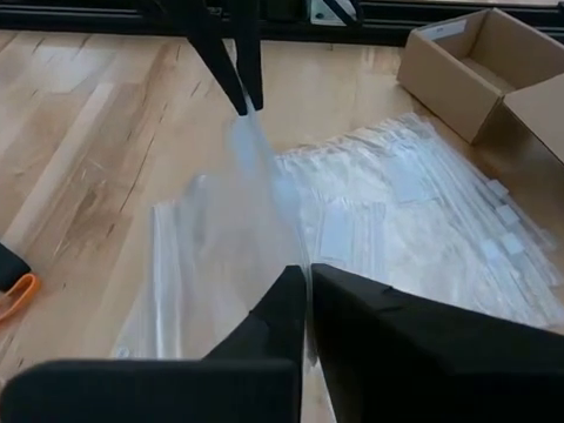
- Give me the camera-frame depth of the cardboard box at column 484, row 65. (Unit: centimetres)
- The camera is 39.4 cm from the cardboard box at column 484, row 65.
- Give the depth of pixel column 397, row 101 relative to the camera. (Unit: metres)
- Pixel column 397, row 101 sits about 0.365 m away.
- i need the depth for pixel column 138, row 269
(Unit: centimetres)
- It's 24.6 cm away.
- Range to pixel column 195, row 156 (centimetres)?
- It's roughly 31.3 cm from the lens.
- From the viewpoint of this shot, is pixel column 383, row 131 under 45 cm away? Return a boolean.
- True
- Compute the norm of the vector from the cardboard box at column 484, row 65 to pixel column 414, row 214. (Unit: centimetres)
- They're about 22.3 cm apart.
